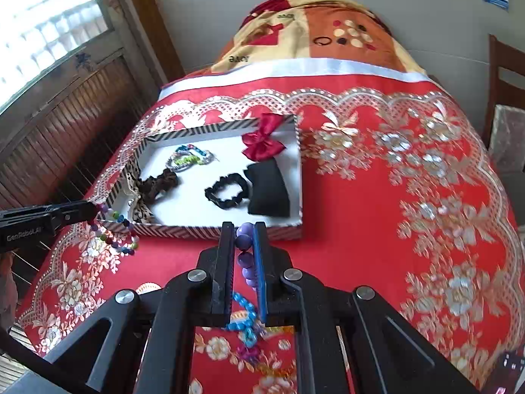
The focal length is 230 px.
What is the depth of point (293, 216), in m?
0.292
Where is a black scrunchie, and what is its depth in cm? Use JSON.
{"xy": [235, 177], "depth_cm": 36.2}
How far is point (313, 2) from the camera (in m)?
0.561
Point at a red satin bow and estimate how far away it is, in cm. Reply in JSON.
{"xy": [262, 146], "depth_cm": 37.0}
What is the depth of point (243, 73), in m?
0.530
